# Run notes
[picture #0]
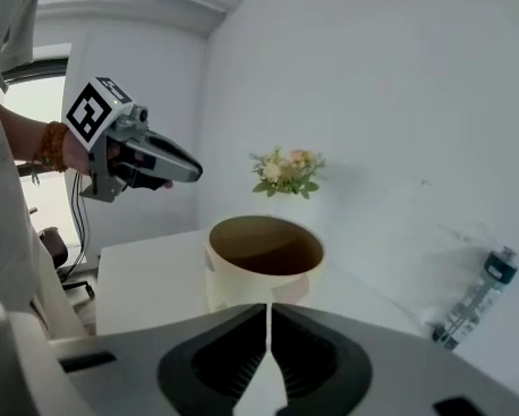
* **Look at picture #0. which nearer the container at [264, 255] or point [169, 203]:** the container at [264, 255]
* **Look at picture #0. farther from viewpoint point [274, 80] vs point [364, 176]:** point [274, 80]
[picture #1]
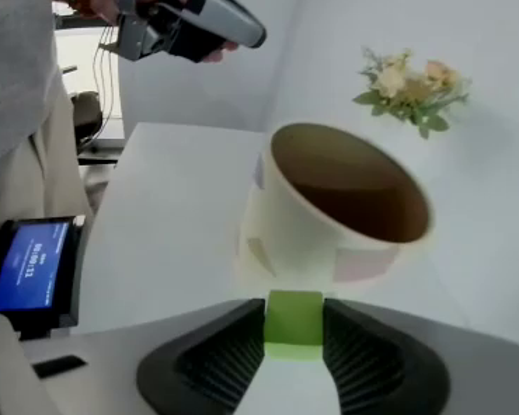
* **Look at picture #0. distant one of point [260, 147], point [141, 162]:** point [260, 147]
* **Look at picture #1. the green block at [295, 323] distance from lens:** 4 inches
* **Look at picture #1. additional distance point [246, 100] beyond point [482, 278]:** 49 inches
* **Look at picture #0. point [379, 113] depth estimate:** 14 inches
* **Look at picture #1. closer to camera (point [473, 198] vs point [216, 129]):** point [473, 198]
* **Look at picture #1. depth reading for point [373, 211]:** 10 inches
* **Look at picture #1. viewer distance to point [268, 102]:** 58 inches
